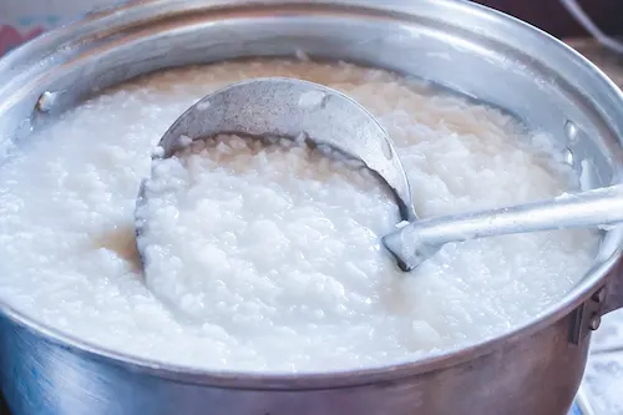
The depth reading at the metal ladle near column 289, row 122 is 53.5 cm.
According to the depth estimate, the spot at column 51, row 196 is 50.4 cm from the camera.
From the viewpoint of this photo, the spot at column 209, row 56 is 58.8 cm away.
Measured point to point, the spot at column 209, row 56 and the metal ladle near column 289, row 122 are 7.4 cm apart.
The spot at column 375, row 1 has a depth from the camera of 57.3 cm.
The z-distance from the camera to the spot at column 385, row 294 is 46.1 cm.
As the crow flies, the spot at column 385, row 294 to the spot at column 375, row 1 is 16.7 cm.
